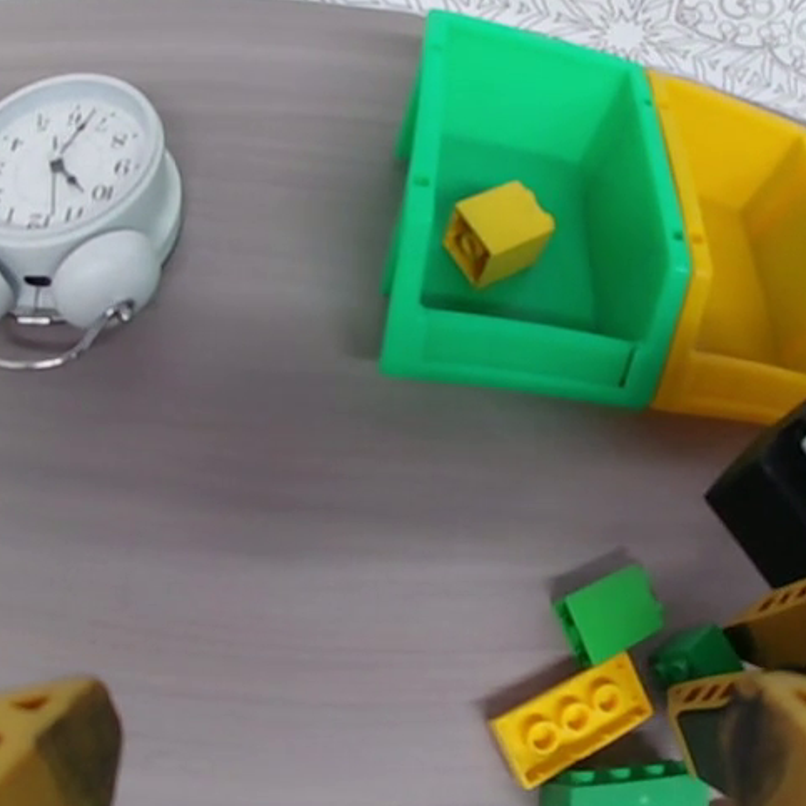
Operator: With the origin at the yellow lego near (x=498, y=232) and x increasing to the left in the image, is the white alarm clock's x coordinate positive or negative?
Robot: positive
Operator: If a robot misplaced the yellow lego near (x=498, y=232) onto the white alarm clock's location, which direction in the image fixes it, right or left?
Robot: right
